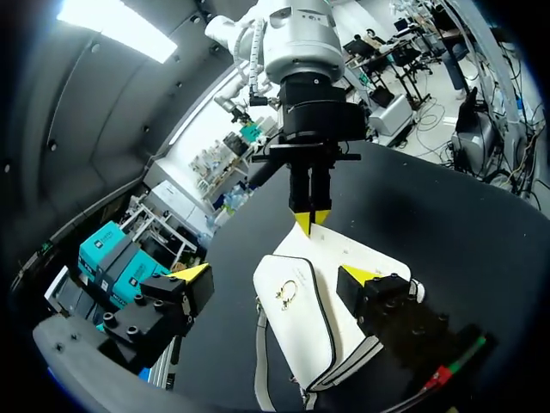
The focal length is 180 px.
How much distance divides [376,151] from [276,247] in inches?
11.39

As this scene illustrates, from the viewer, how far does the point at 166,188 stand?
4.183 metres

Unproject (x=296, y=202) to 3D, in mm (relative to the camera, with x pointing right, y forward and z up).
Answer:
(26, 216, 3)

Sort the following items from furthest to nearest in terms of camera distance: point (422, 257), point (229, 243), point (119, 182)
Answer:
1. point (119, 182)
2. point (229, 243)
3. point (422, 257)

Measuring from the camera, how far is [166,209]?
12.343 feet

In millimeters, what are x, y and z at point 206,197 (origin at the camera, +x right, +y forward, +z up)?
(-1957, 4996, 219)

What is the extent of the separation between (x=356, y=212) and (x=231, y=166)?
4.885 m

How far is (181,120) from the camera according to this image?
4.259 m

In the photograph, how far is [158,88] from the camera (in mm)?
3231

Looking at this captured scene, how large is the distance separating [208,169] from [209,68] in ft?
10.120

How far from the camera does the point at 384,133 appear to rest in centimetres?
150.8

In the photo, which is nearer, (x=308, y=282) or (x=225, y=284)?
(x=308, y=282)

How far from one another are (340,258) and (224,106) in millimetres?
1447

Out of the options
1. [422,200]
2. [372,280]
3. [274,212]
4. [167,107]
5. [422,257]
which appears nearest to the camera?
[372,280]

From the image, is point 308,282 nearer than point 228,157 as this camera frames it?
Yes

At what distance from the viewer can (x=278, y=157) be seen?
189 mm

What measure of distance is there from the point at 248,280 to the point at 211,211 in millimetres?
4865

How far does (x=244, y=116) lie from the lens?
1441 millimetres

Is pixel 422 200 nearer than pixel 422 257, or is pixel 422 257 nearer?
pixel 422 257

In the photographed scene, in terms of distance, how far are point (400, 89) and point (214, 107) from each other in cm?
469.0

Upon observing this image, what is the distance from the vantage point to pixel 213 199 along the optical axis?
5.049 meters

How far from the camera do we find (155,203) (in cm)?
368.3

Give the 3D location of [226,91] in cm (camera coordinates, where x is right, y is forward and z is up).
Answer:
(-35.5, 112.2, 83.5)
